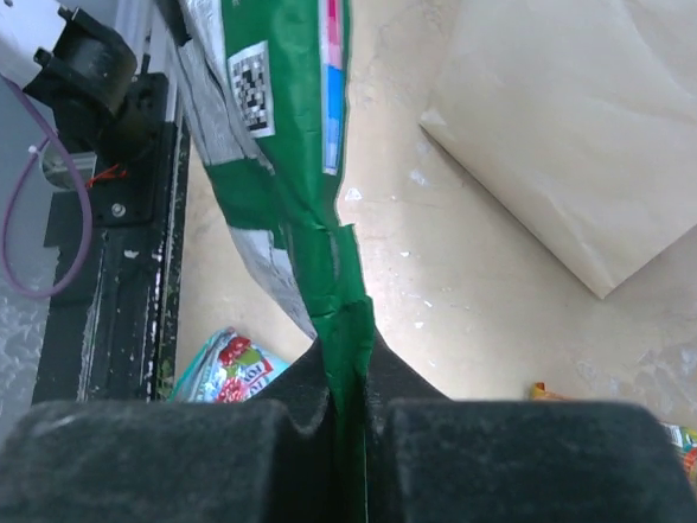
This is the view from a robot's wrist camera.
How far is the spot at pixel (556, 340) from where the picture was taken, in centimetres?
41.4cm.

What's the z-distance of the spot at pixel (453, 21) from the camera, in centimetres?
56.6cm.

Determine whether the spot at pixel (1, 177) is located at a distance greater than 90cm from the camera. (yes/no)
No.

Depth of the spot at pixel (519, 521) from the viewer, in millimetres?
29mm.

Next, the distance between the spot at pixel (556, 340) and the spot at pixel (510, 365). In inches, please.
1.9in.

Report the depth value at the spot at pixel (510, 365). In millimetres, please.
410mm.

